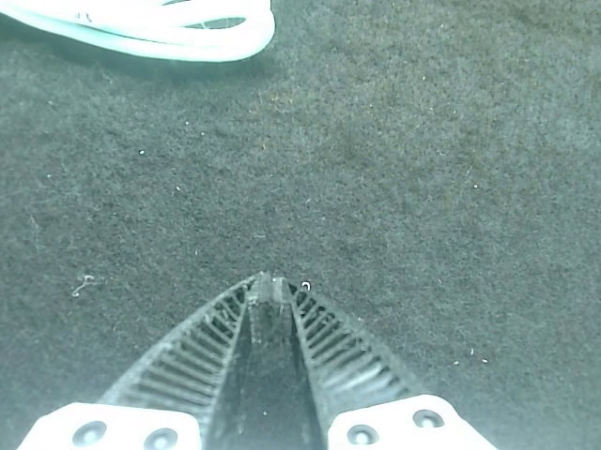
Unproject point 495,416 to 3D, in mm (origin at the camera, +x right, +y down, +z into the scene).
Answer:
(58, 61, 136)

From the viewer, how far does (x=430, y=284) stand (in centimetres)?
14.3

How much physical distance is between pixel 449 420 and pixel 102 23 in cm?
16.6

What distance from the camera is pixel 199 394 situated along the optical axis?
8.6cm

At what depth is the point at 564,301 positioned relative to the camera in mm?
142

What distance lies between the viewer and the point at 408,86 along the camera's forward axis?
0.508 ft

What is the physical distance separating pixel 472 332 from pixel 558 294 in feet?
0.105

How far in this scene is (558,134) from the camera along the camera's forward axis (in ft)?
0.497

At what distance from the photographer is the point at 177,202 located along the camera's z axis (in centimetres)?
14.9

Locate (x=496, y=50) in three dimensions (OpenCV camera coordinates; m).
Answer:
(0.067, -0.065, 0.157)

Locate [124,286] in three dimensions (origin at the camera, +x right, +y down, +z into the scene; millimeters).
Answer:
(-64, 21, 144)

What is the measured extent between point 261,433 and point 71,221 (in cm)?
9.6

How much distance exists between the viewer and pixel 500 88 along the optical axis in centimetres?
15.4

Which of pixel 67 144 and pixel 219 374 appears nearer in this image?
pixel 219 374

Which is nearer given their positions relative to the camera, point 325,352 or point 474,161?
point 325,352

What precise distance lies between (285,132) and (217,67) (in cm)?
3.6

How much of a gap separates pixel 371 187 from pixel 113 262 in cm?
9.3

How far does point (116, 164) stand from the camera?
15.2 centimetres

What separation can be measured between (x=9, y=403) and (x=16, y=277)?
4.1 cm

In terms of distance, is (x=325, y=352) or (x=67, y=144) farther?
(x=67, y=144)

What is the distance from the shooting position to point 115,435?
0.230ft
